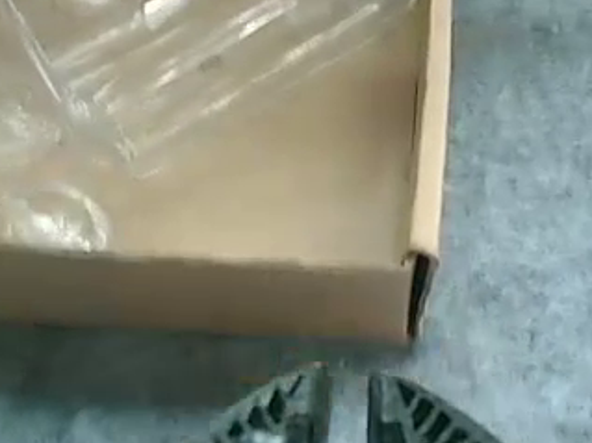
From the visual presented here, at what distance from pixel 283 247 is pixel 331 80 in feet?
0.205

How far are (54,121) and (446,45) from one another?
0.116 meters

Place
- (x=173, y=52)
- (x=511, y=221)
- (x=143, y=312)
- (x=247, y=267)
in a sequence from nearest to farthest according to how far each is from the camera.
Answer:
(x=247, y=267)
(x=143, y=312)
(x=511, y=221)
(x=173, y=52)

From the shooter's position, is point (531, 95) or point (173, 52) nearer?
point (531, 95)

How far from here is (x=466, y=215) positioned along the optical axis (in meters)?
0.218

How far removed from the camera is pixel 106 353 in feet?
0.667

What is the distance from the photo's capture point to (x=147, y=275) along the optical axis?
17.9 centimetres

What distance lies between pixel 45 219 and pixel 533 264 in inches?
4.97

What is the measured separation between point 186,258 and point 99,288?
1.04 inches

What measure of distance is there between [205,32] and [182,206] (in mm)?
69

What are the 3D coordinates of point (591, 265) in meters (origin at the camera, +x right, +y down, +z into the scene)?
(0.075, 0.011, 0.205)

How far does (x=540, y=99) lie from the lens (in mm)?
241

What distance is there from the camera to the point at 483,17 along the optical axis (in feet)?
0.869

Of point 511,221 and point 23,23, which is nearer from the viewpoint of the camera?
point 511,221

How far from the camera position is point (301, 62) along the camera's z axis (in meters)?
0.258

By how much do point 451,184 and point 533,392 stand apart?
64 millimetres

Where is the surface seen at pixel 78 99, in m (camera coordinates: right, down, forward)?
(-0.062, -0.035, 0.253)

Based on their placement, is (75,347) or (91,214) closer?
(75,347)

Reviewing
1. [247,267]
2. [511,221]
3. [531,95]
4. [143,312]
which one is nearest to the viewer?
[247,267]

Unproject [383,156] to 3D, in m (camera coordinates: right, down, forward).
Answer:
(0.024, -0.018, 0.232)

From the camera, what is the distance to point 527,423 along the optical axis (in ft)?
0.598

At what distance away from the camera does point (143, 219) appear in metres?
0.225

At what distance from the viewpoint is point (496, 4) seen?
0.880ft
